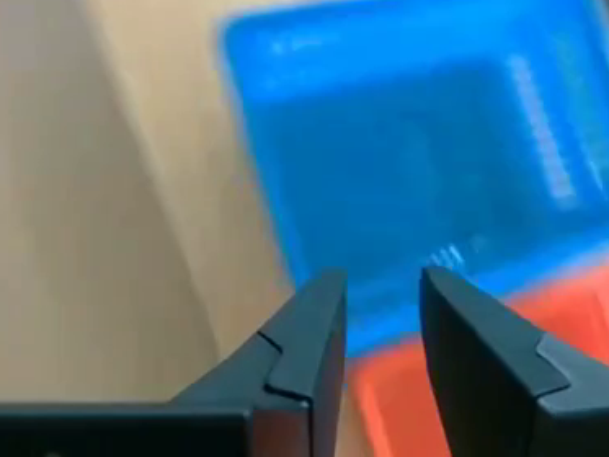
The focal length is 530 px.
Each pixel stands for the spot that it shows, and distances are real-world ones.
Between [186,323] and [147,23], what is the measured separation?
0.484 feet

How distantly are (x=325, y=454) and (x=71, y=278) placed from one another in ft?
0.694

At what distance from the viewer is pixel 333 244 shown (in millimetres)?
257

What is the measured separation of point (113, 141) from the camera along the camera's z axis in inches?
10.42

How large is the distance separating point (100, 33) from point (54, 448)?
10.32 inches

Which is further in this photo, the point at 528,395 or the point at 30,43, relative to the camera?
the point at 30,43

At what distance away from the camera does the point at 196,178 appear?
0.870ft

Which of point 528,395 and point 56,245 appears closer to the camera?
point 528,395

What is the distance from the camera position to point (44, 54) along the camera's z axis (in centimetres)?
26.1

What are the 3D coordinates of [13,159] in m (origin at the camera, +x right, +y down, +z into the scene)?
(-0.133, -0.032, 0.254)

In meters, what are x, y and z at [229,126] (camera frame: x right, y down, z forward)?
(-0.037, -0.051, 0.268)

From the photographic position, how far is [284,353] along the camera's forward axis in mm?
70

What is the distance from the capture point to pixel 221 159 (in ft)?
0.876

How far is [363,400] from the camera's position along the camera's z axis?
0.276 metres

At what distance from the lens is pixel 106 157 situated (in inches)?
10.36

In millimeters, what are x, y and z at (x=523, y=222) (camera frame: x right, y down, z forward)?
(110, -3, 260)

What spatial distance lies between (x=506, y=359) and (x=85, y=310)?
22.7 centimetres

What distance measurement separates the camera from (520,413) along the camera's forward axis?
2.48 inches

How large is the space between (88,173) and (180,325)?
0.085 m

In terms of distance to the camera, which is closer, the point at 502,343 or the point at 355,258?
the point at 502,343

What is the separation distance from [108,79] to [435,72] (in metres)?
0.164
